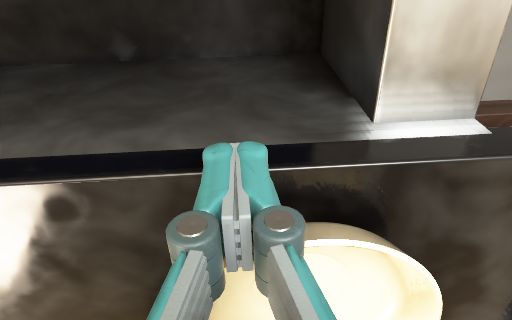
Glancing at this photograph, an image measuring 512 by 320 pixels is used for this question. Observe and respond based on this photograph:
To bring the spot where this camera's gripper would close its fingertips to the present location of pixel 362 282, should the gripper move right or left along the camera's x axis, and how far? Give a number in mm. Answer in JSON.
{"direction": "right", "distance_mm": 66}

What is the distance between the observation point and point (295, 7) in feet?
0.980

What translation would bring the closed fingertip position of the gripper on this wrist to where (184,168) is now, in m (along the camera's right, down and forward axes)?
(-0.026, -0.006, 0.033)

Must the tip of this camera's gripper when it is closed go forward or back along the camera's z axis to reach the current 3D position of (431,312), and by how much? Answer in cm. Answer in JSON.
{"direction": "forward", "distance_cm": 4.2}

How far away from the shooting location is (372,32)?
0.196 meters

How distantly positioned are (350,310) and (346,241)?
9.0 centimetres

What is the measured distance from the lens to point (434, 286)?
0.533ft

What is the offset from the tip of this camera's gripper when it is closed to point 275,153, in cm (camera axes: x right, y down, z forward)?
(1.7, -1.4, 4.2)

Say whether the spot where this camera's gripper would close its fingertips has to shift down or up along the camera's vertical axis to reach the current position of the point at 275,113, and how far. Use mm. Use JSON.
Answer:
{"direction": "up", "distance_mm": 39}

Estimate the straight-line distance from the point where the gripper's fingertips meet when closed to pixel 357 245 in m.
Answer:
0.055

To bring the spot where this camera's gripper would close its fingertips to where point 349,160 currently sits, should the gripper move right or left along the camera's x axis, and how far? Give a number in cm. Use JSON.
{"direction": "right", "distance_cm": 5.2}

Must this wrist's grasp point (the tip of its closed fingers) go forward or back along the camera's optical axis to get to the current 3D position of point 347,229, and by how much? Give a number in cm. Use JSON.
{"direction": "forward", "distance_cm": 2.2}

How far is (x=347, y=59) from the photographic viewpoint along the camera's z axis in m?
0.243

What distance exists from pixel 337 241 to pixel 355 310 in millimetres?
91

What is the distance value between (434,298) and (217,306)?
0.361ft

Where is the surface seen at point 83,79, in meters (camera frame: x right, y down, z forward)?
(-0.133, -0.062, 0.277)

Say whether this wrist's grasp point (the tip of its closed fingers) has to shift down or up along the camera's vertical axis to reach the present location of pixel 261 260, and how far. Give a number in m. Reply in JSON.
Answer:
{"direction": "down", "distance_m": 0.018}

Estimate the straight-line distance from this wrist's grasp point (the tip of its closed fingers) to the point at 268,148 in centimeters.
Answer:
5.1

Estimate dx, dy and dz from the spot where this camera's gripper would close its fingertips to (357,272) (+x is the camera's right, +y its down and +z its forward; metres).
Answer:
(0.063, 0.051, 0.060)

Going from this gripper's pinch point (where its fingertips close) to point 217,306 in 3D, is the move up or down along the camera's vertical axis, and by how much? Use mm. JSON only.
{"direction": "down", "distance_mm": 70}
